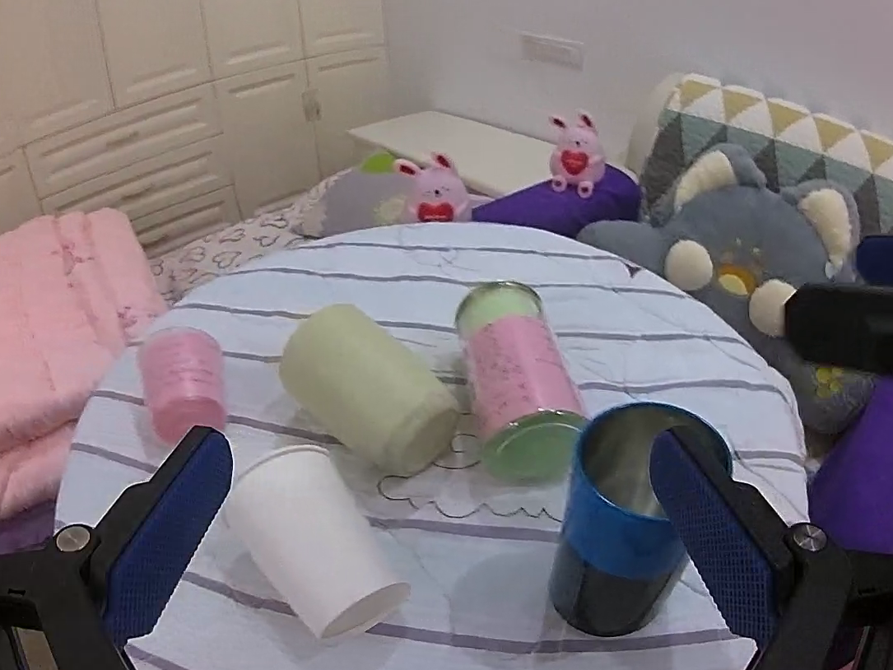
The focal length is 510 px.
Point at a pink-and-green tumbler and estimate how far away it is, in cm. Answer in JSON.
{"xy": [519, 377], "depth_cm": 28.2}
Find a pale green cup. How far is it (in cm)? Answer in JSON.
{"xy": [367, 385], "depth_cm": 29.0}
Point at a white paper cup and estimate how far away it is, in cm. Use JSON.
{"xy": [318, 542], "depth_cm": 20.7}
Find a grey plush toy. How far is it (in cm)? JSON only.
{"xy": [754, 253], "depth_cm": 73.3}
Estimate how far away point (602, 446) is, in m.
0.197
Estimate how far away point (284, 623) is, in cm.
21.4
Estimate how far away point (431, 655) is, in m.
0.200
